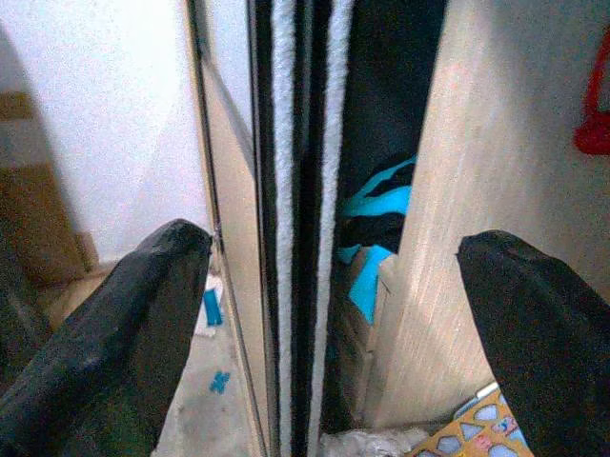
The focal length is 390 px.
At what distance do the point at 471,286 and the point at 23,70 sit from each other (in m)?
1.097

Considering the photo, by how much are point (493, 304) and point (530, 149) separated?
31.6 centimetres

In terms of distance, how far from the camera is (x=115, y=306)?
2.45 inches

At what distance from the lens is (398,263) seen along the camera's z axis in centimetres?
39.0

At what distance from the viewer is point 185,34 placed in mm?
932

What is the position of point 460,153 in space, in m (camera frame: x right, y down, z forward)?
(0.132, -0.059, 0.326)

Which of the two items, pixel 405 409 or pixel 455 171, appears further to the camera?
pixel 405 409

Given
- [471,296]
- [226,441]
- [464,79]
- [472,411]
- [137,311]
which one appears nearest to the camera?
[137,311]

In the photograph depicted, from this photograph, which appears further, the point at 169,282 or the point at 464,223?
the point at 464,223

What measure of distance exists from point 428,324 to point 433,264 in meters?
0.096

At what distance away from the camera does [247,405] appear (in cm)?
90.3

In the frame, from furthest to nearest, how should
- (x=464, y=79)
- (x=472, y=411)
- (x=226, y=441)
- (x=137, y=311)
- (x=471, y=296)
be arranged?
(x=226, y=441)
(x=472, y=411)
(x=464, y=79)
(x=471, y=296)
(x=137, y=311)

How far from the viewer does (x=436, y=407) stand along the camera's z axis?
56.4 cm

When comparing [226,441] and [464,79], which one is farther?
[226,441]

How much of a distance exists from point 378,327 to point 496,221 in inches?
7.04

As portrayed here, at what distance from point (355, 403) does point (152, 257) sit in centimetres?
56.8

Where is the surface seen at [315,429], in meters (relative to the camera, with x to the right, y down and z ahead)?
(0.011, 0.243, 0.454)

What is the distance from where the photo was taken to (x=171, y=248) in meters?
0.079

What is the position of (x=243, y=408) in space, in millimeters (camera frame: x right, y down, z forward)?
(-145, 435, 904)

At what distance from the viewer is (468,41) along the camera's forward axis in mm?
278

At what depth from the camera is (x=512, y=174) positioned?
14.00 inches

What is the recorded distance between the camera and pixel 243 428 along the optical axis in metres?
0.867

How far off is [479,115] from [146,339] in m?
0.317
